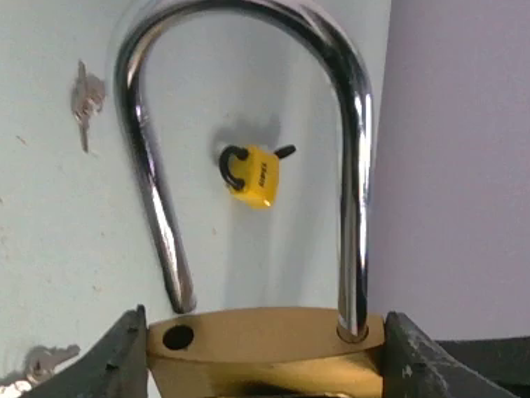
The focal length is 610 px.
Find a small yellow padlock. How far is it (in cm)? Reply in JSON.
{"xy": [253, 175], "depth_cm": 50.1}
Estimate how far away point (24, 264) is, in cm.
34.3
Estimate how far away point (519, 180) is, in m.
0.777
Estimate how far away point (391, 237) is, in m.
0.851
